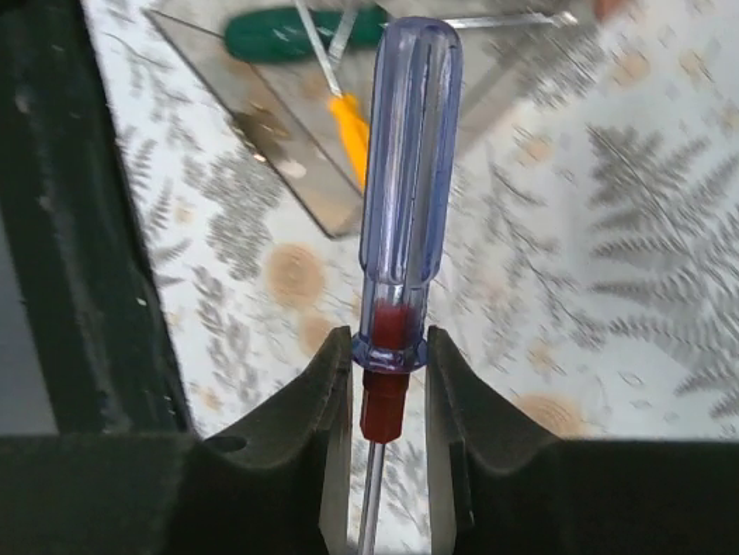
**Which object has the greater depth, the spot at [181, 52] or the spot at [495, 340]? Use a full sentence.**
Of the spot at [181, 52] and the spot at [495, 340], the one with the larger depth is the spot at [181, 52].

**The spot at [193, 21] closer than the spot at [628, 103]?**
no

**How much is the distance from the spot at [654, 245] to the spot at [628, 103]? Use a full sentence.**
From the spot at [654, 245] to the spot at [628, 103] it is 71 millimeters.

**From where this photo was taken, how far away is the spot at [654, 245]? Tell me briefly.**
The spot at [654, 245] sits 265 millimeters from the camera.

**Find out if the spot at [632, 332] is farther than 500 millimeters from the camera**
no

**Where along the depth axis is the spot at [395, 485], counting from the camera? Tell me briefly.**
The spot at [395, 485] is at a depth of 337 millimeters.

**Tell me the distance between the spot at [181, 52] and the spot at [193, 21]. Use a full sentence.**
The 3D distance between the spot at [181, 52] and the spot at [193, 21] comes to 21 millimeters.

